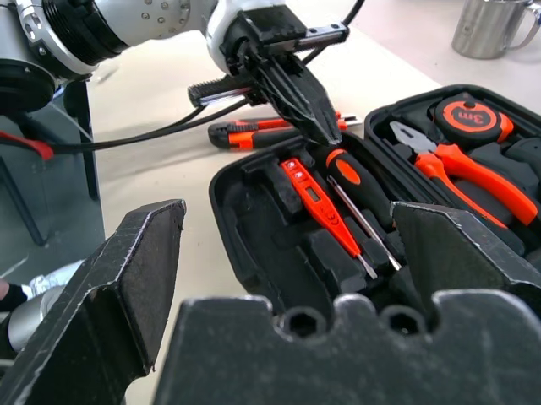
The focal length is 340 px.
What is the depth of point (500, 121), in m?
0.300
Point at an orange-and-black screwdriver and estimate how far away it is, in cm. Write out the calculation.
Position in the image: (316, 202)
Opposite edges: (322, 226), (338, 213)
Apparent span = sqrt((338 - 322)^2 + (226 - 213)^2) = 21 px
Physical span: about 1.6 cm
Depth = focal length * physical span / apparent span = 340 * 1.6 / 21 = 25.9 cm
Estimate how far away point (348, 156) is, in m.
0.284
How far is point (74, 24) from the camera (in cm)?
24.2
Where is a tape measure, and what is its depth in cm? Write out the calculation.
Position in the image: (470, 124)
Opposite edges: (438, 105), (502, 141)
Apparent span = sqrt((502 - 438)^2 + (141 - 105)^2) = 73 px
Physical span: about 6.3 cm
Depth = focal length * physical span / apparent span = 340 * 6.3 / 73 = 29.3 cm
